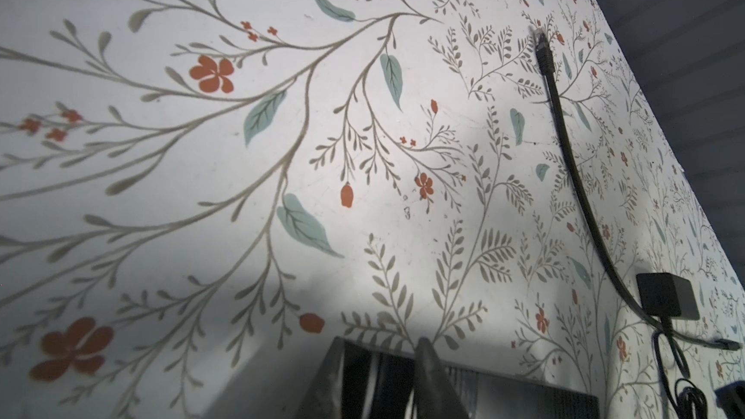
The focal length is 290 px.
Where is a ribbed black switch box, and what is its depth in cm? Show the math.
Position in the image: (667, 296)
Opposite edges: (639, 293), (695, 297)
Apparent size = √((695 - 639)² + (297 - 293)²) = 56 px
True size ≈ 4.9 cm
Distance from the camera = focal length × true size / apparent size = 290 × 4.9 / 56 = 25.4 cm
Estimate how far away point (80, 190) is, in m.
0.08
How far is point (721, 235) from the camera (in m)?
0.51
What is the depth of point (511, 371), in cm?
15.8
